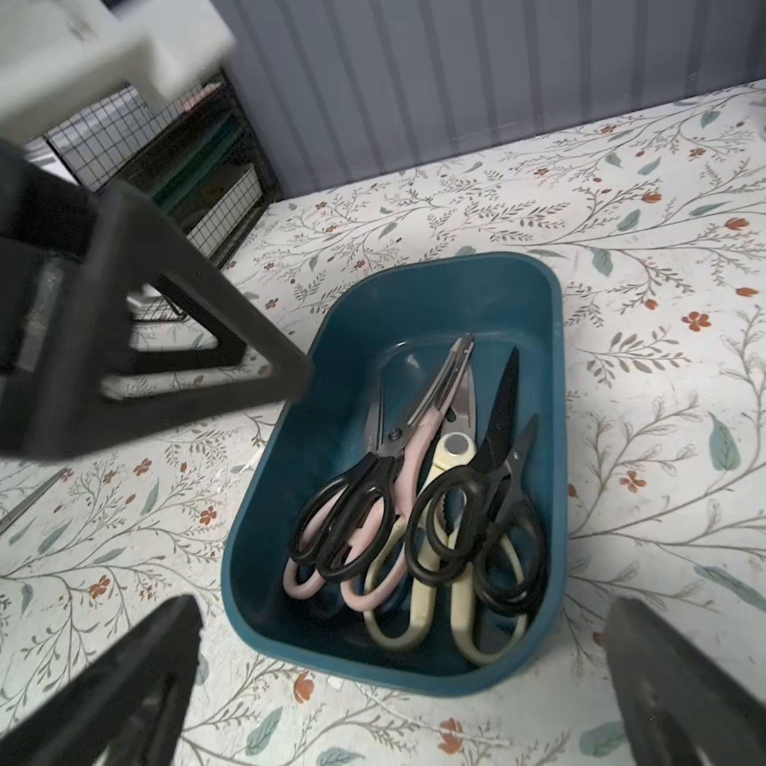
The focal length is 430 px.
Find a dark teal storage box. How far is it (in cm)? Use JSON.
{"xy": [394, 323], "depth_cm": 35.4}
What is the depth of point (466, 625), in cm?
20.9
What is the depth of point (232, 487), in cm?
33.8
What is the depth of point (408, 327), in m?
0.36
